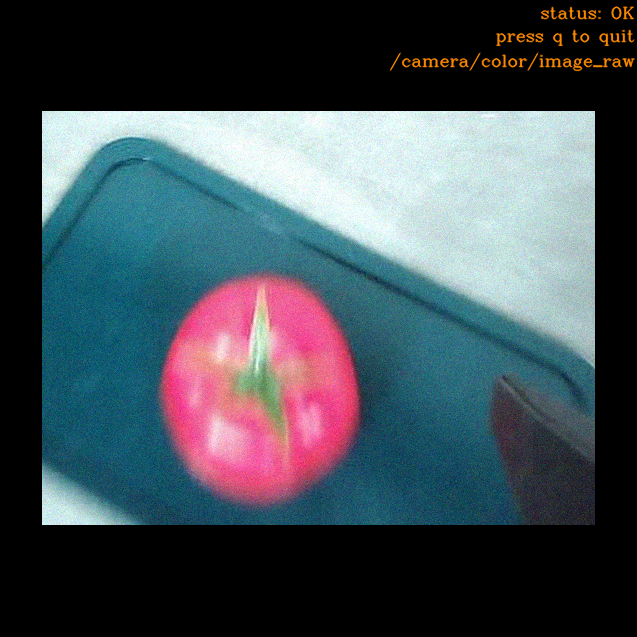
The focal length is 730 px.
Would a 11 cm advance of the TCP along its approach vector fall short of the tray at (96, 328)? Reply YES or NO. YES.
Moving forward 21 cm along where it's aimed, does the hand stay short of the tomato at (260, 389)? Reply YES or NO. NO.
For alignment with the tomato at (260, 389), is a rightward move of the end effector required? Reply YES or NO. YES.
